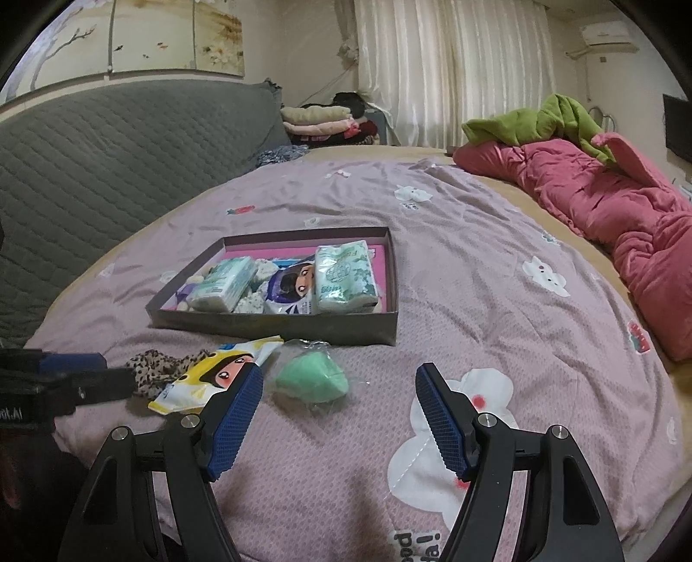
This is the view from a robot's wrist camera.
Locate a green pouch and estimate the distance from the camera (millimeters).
(314,378), 191 millimetres

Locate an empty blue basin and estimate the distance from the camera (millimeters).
not in frame

